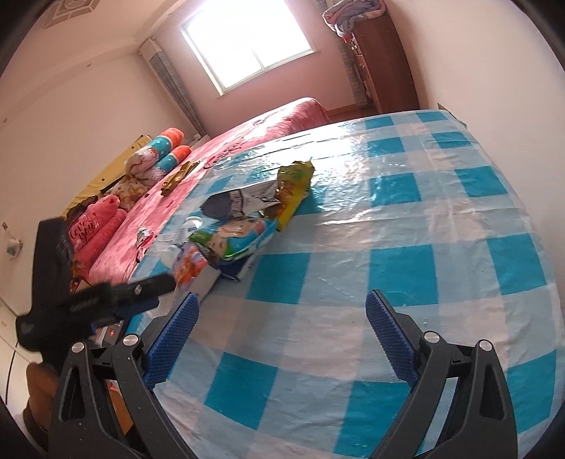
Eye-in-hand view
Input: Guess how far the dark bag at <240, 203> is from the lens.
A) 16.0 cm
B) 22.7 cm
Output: B) 22.7 cm
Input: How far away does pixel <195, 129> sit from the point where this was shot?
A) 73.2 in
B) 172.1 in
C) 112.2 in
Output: C) 112.2 in
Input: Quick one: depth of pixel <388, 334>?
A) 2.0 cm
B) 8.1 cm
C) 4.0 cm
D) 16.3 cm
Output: B) 8.1 cm
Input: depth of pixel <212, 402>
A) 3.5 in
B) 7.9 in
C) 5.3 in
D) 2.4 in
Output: C) 5.3 in
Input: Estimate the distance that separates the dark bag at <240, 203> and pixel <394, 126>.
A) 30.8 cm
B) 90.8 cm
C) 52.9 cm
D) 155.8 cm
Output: A) 30.8 cm
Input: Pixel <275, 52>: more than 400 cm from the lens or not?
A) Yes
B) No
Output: B) No
